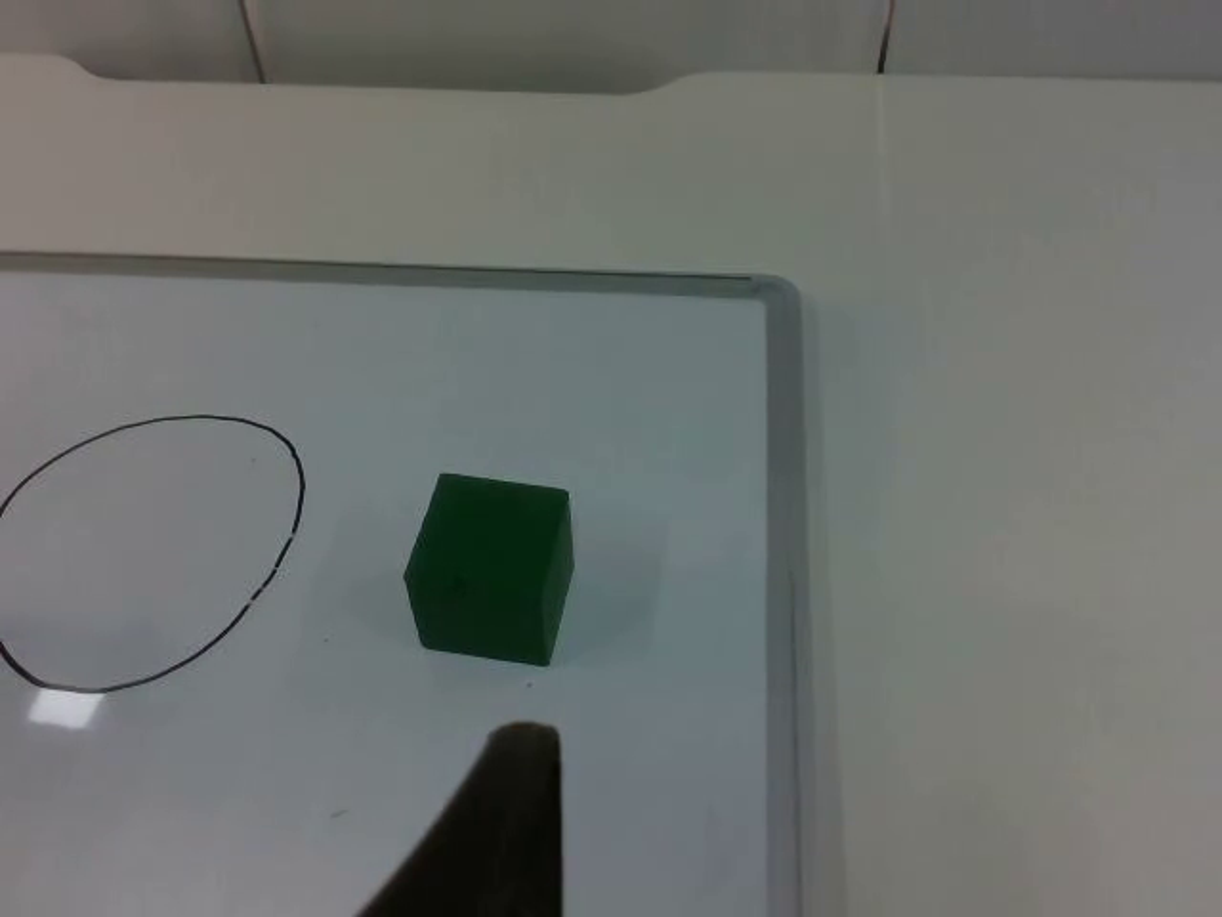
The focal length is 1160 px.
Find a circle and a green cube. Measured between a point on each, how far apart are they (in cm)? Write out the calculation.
Circle: pixel (298, 501), depth ≈ 48.9 cm
Green cube: pixel (491, 566), depth ≈ 39.9 cm
Difference across the image ≈ 9.2 cm
Depth difference = 48.9 − 39.9 = 9.0 cm
Straight-line distance = √(difference across the image² + depth difference²) = √(9.2² + 9.0²) = 12.9 cm
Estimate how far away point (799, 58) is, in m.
0.720
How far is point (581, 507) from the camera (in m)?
0.481
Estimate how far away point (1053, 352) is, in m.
0.538
